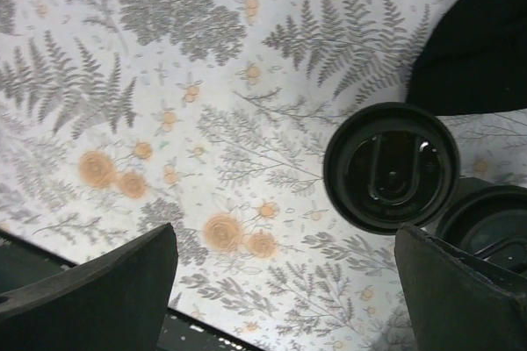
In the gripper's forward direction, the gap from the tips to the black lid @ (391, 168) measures 8cm.
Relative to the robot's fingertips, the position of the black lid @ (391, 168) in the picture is higher.
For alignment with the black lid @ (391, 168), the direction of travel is right.
